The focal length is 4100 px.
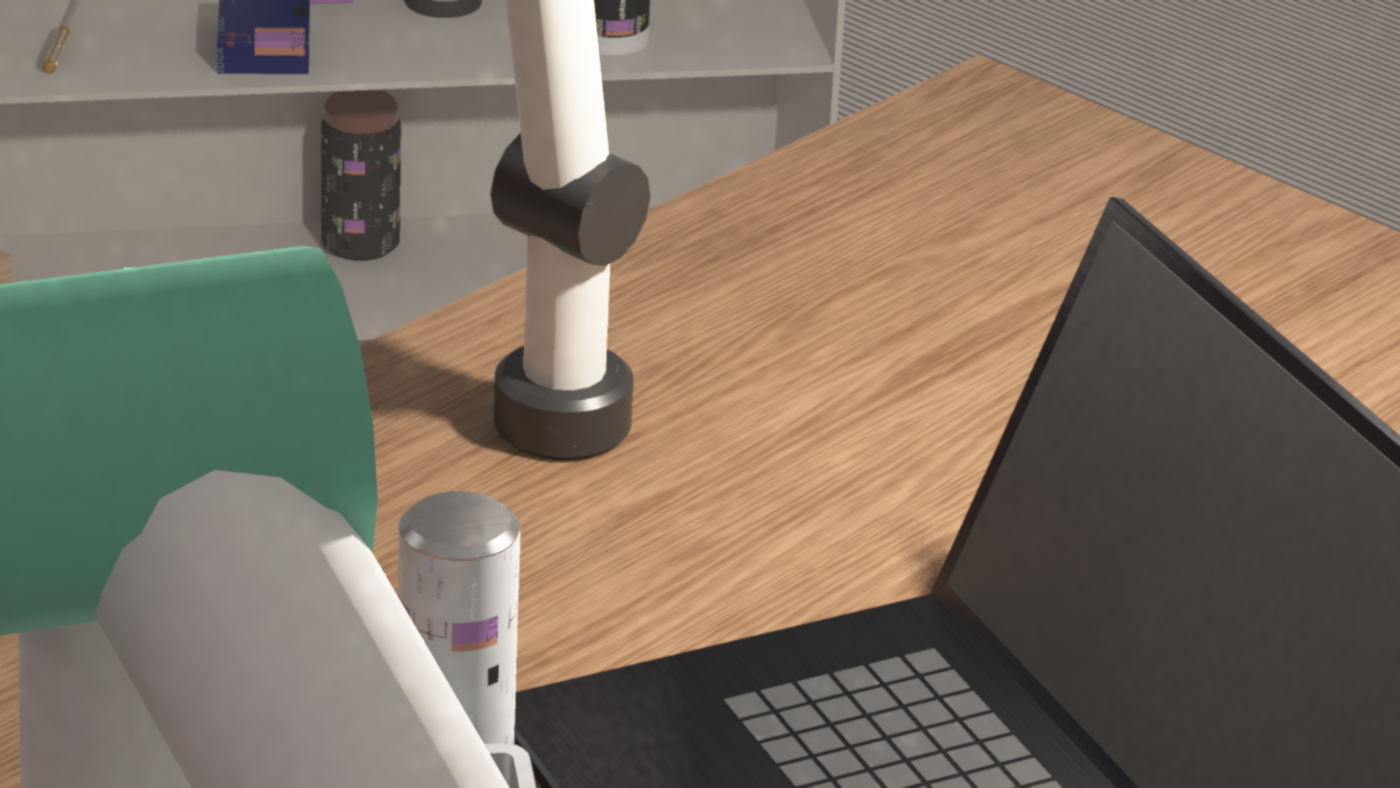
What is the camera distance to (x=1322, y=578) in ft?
5.77

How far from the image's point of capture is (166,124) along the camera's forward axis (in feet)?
11.06

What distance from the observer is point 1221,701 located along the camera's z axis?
1.80 m

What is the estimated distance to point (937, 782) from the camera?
1.85 m

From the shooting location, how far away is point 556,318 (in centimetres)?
206.6

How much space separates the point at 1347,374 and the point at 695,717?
1.650ft

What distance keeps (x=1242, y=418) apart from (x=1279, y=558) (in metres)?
0.07

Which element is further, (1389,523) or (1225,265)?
(1225,265)

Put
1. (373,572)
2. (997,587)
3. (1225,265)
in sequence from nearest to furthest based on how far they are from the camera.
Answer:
(373,572), (997,587), (1225,265)

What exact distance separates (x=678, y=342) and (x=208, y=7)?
3.834ft

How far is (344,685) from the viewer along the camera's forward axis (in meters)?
1.15

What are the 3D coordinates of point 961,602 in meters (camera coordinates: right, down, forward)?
(0.125, 0.100, 1.964)

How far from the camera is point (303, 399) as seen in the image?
1176mm

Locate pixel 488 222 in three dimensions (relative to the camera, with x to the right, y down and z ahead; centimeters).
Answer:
(-17.8, -14.4, 345.4)

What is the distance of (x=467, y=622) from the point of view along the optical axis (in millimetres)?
1792

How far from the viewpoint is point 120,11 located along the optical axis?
3259 mm

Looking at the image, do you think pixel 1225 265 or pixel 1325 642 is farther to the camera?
pixel 1225 265

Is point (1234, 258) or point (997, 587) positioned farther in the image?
point (1234, 258)

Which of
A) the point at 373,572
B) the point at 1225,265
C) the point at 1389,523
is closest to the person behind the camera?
the point at 373,572

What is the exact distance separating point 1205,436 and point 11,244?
174.6cm

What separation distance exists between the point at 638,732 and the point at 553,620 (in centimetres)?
11.5

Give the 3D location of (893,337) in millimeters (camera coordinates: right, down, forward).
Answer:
(105, -31, 2220)

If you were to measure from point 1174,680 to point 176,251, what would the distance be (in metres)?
1.70
